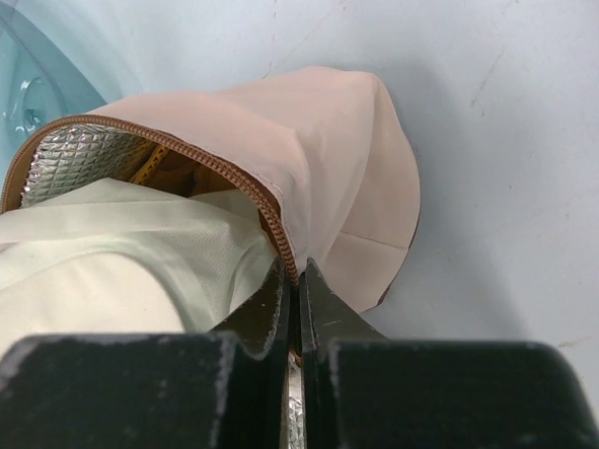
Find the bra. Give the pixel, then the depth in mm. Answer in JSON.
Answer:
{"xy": [92, 269], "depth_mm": 141}

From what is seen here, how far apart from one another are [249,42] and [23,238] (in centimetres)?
22.7

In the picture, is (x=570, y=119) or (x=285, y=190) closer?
(x=285, y=190)

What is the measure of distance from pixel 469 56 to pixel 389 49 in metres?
0.050

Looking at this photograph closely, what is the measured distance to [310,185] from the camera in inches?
5.52

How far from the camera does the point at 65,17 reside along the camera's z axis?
0.438 meters

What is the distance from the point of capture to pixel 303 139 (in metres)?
0.145

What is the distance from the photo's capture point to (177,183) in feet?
0.616

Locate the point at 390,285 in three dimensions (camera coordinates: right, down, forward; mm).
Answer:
(59, 39, 255)

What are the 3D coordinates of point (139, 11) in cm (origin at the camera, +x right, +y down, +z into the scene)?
(-15.2, -20.2, 37.1)

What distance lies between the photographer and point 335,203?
162 millimetres

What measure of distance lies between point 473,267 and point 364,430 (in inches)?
8.58

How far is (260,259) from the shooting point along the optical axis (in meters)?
0.148

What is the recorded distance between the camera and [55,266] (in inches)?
5.69

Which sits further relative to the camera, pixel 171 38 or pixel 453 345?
pixel 171 38

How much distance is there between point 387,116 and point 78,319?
184 millimetres

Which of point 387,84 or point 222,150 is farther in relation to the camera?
point 387,84

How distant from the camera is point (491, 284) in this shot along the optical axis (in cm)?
22.3
